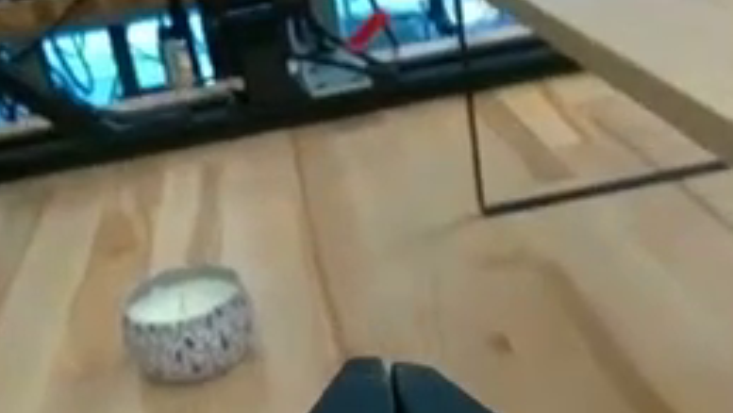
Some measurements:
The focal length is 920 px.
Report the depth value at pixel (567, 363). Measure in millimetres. Pixel (567, 363) sits 397 millimetres from the camera.
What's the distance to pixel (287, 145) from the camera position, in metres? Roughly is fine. Pixel (287, 145) sits 0.71 metres from the camera.
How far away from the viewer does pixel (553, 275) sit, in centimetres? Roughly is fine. The distance between the lens and pixel (553, 275) is 47 centimetres.
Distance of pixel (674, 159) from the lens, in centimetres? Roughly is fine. Pixel (674, 159) has a depth from the camera of 57 centimetres.
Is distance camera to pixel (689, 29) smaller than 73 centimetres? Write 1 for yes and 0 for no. 1
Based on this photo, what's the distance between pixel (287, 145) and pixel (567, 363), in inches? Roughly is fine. The straight-line distance between pixel (287, 145) and pixel (567, 363) is 14 inches.
